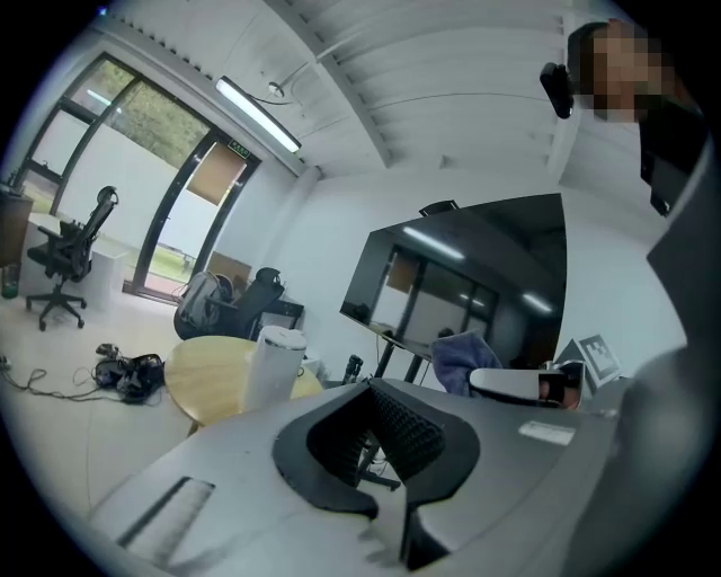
<question>Camera-to-cloth @ (461, 358) range? Roughly is fine.</question>
<answer>17 centimeters</answer>
<question>In terms of distance to the camera, which is greater: the kettle @ (274, 365) or pixel (322, 304)?</question>
<answer>pixel (322, 304)</answer>
<question>Distance of the cloth @ (461, 358) relative to the kettle @ (274, 365)? Roughly is fine.</question>
<answer>40 centimeters</answer>
